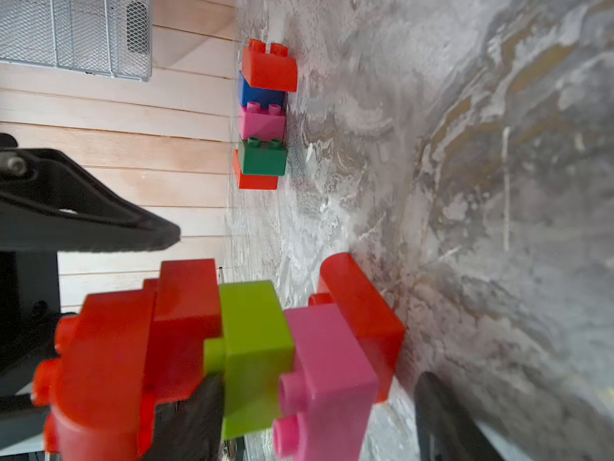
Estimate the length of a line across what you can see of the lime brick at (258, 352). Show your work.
Physical span: about 2.5 cm
Edges: (204, 368), (293, 342)
Apparent span = sqrt((293 - 204)^2 + (368 - 342)^2) = 93 px
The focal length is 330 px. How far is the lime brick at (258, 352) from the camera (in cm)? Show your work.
Distance from the camera = focal length * physical span / apparent span = 330 * 2.5 / 93 = 8.9 cm
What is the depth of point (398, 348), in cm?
11.2
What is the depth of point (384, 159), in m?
0.124
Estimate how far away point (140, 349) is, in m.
0.093
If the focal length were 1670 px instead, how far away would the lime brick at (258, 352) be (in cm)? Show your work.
Distance from the camera = focal length * physical span / apparent span = 1670 * 2.5 / 93 = 44.9 cm
